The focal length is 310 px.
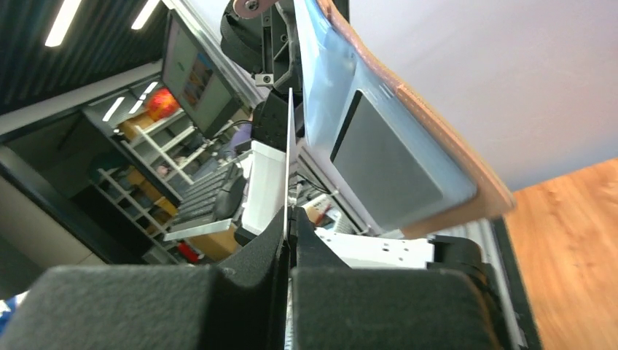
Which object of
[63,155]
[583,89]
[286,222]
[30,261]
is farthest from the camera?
[63,155]

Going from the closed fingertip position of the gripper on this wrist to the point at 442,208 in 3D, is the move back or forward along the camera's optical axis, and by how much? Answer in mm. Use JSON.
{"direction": "back", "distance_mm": 30}

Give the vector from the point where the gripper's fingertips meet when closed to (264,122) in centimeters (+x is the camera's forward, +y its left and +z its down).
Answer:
(22.0, 4.3, -8.0)

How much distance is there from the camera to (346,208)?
2.675 ft

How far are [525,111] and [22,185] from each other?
14.212 feet

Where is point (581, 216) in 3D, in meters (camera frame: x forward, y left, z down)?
(0.507, -0.451, 0.071)

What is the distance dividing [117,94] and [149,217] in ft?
5.958

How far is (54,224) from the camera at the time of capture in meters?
3.387

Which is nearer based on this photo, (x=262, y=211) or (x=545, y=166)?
(x=262, y=211)

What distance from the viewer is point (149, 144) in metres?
4.121

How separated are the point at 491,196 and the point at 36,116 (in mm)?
4639

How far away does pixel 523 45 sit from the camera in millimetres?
538

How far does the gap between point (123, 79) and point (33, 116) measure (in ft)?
4.291

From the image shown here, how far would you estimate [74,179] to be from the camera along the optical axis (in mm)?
4066

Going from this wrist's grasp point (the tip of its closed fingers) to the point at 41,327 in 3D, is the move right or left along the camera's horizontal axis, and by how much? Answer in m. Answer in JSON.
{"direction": "left", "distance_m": 0.019}

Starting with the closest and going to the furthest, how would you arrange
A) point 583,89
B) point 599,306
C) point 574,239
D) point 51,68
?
1. point 599,306
2. point 574,239
3. point 583,89
4. point 51,68

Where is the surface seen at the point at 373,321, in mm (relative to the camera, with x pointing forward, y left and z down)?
(30, -7, 14)

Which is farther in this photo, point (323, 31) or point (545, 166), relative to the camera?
point (545, 166)

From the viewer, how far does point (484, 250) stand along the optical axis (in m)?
0.584

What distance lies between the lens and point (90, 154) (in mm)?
4240

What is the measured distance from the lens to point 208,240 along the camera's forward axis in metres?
4.224

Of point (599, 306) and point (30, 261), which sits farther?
point (30, 261)

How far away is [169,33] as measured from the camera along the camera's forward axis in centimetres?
61.2

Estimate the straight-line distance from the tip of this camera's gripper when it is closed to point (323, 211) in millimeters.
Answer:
781

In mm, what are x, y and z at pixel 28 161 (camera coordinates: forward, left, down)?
(3730, 3342, -140)

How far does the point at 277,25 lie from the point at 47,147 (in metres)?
4.861

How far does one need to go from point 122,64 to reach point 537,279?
514.6 centimetres
